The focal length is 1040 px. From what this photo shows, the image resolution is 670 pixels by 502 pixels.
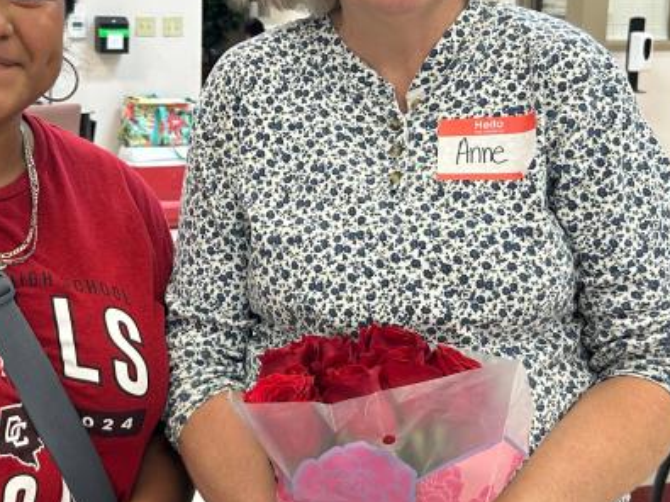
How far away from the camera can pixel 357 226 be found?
1.10 metres

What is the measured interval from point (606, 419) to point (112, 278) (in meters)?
0.55

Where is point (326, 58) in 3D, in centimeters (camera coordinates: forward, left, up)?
(119, 1, 22)

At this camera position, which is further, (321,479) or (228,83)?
(228,83)

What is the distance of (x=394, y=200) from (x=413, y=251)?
59mm

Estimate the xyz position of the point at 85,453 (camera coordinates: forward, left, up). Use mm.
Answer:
(1089, 265, -215)

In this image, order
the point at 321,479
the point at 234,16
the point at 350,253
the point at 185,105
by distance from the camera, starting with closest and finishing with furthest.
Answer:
the point at 321,479
the point at 350,253
the point at 185,105
the point at 234,16

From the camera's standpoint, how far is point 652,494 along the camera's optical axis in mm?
3414

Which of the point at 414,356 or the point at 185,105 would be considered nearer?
the point at 414,356

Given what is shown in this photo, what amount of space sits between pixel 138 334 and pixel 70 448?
0.15m

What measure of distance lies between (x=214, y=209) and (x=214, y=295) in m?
0.10

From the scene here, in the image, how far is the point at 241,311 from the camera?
1157 mm

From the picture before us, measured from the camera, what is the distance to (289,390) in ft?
2.77

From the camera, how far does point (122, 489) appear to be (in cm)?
117

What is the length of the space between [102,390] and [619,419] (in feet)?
1.78

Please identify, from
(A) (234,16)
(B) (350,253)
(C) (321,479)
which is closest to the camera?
(C) (321,479)

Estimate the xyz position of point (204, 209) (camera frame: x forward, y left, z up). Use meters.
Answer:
(1.15, 0.15, 0.05)

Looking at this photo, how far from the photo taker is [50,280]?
112 cm

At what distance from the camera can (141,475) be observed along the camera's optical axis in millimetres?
1198

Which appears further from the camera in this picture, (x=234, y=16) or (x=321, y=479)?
(x=234, y=16)

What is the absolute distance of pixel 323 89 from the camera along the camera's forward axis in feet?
3.83

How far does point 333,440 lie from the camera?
2.71 feet

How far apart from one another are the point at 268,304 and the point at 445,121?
0.89 feet
